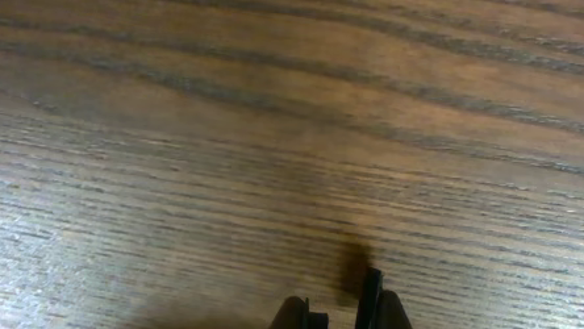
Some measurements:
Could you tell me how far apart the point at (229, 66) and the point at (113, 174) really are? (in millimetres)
About 40 mm.
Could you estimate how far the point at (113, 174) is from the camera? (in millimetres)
About 108 mm.
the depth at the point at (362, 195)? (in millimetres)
About 99 mm.
